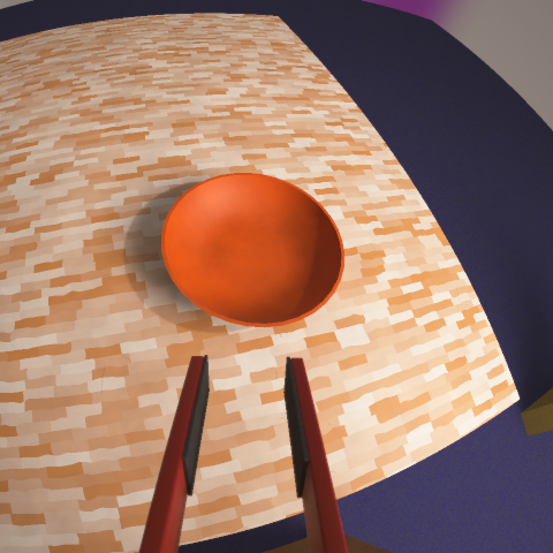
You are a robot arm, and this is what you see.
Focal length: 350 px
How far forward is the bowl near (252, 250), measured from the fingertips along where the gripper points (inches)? 8.7 in
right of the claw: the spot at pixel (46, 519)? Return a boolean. false
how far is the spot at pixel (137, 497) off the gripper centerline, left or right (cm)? left 8.0 cm
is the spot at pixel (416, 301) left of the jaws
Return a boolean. false
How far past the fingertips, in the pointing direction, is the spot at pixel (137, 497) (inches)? 2.3 in
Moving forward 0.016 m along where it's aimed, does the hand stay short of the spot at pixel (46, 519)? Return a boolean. true
